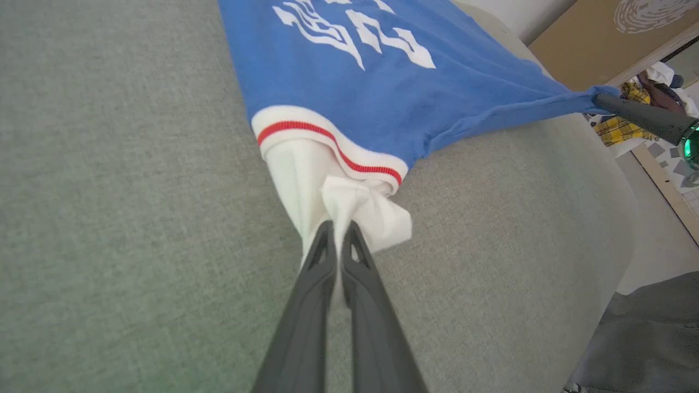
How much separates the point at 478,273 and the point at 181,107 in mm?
198

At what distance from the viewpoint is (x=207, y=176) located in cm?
12.5

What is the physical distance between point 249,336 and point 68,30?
0.597 ft

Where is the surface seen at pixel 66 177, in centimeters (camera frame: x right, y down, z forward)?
(-11.2, -0.5, 10.3)

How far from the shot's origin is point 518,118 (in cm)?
25.4

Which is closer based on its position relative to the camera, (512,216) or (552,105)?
(512,216)

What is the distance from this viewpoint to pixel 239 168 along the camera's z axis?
133 mm

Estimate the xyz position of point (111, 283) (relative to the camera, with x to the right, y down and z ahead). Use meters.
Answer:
(-0.086, 0.034, 0.095)

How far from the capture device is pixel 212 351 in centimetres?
10.0

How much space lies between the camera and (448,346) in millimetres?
147

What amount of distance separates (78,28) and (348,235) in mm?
183

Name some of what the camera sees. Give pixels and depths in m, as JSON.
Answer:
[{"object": "cuff", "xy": [327, 142], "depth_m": 0.137}]

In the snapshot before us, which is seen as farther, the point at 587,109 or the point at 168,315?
the point at 587,109

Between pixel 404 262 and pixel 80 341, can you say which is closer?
pixel 80 341

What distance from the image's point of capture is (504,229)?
0.664ft

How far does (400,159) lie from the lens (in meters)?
0.170

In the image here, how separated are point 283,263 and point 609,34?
43.10 inches

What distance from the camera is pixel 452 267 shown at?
0.166 metres
